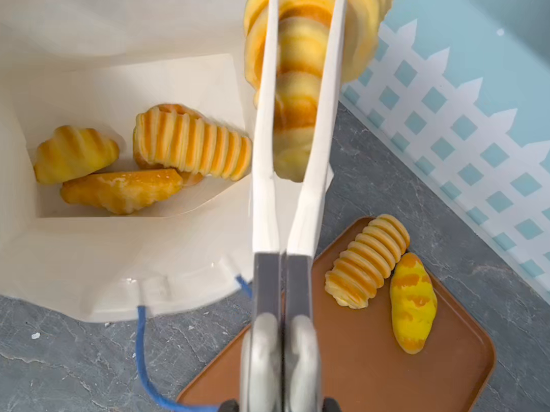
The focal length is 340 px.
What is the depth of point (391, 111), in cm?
60.0
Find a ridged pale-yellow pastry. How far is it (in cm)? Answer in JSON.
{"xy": [365, 263], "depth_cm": 45.3}
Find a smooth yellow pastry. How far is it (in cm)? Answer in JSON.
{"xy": [124, 191], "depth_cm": 39.6}
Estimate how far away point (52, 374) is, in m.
0.37
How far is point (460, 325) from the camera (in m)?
0.50
